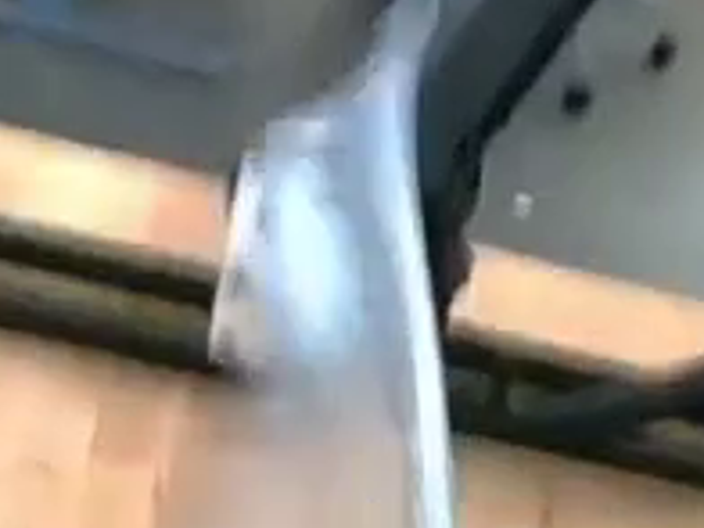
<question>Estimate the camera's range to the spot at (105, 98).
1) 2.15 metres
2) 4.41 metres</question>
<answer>1) 2.15 metres</answer>
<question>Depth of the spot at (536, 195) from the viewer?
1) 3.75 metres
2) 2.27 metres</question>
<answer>2) 2.27 metres</answer>
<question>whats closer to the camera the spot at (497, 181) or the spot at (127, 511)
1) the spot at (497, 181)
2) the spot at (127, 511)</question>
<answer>2) the spot at (127, 511)</answer>
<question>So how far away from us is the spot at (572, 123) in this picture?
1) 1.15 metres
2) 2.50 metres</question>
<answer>2) 2.50 metres</answer>
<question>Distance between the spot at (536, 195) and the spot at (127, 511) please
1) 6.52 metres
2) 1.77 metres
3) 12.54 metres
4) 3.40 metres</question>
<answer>2) 1.77 metres</answer>
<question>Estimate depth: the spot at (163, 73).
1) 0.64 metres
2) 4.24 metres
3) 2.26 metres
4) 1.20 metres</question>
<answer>3) 2.26 metres</answer>
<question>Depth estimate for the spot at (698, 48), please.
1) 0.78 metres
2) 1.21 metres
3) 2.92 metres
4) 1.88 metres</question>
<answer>3) 2.92 metres</answer>
